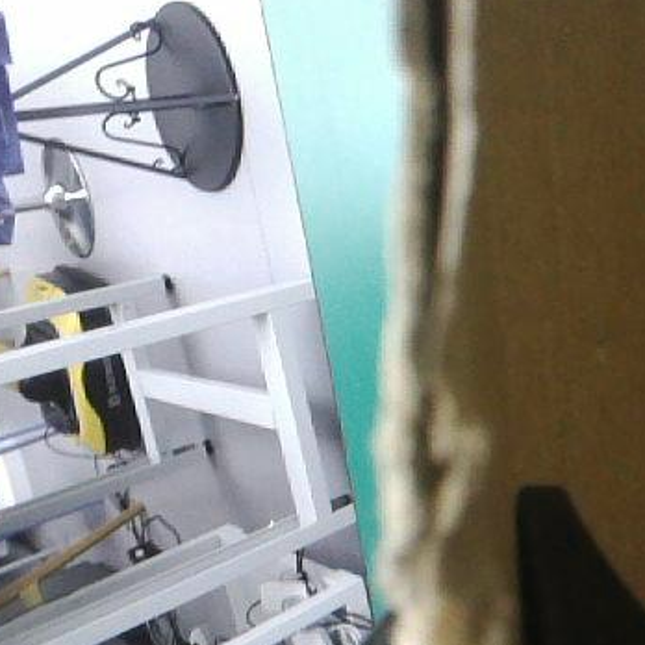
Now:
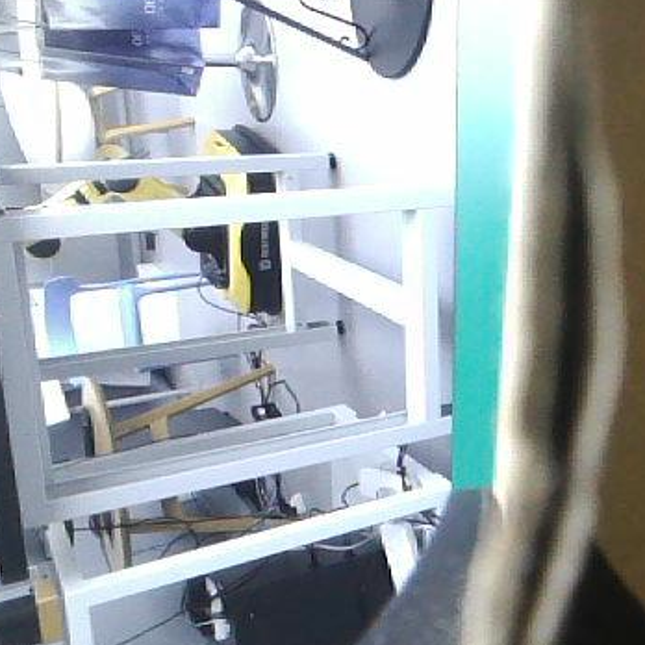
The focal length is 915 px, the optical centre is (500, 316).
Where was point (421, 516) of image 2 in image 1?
[333, 617]
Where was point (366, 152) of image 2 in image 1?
[201, 268]
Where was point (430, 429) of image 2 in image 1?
[325, 526]
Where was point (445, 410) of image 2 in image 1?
[336, 504]
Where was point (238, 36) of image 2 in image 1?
[43, 178]
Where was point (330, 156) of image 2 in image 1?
[165, 278]
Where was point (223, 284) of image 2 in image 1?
[72, 430]
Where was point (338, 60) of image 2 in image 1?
[154, 183]
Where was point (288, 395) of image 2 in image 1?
[165, 530]
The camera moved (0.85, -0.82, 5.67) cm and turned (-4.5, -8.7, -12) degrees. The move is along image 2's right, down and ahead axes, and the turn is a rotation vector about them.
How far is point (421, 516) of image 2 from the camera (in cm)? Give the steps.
Same point in image 1: (333, 617)
Lens distortion: small
Without the rotation = (333, 617) rotated by (4.5, 8.7, 12) degrees = (426, 509)
Disparity in y = 509 - 516 = -7 px, too small to triangulate
Estimated depth: about 252.8 cm
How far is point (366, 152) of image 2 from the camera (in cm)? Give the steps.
Same point in image 1: (201, 268)
Lens distortion: small
Without the rotation = (201, 268) rotated by (4.5, 8.7, 12) degrees = (369, 153)
Disparity in x = 369 - 366 = 3 px, too small to triangulate
Estimated depth: about 289.7 cm
